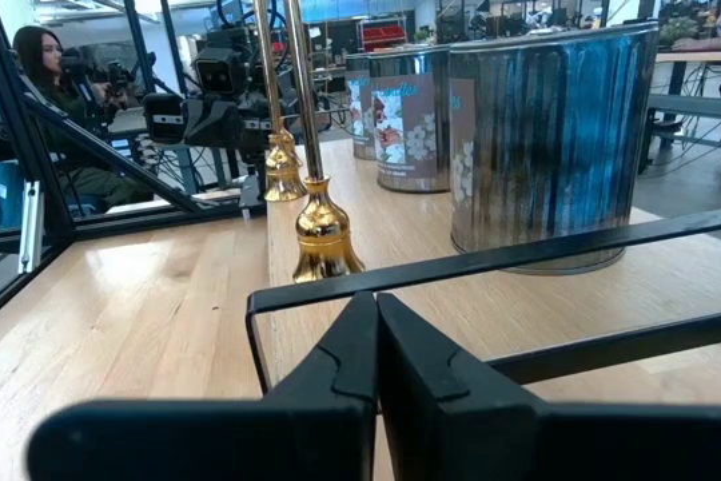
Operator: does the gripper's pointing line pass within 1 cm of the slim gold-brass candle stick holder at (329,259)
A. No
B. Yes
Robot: A
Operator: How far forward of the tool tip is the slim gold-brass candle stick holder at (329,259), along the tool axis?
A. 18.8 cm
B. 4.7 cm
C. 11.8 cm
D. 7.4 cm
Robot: D
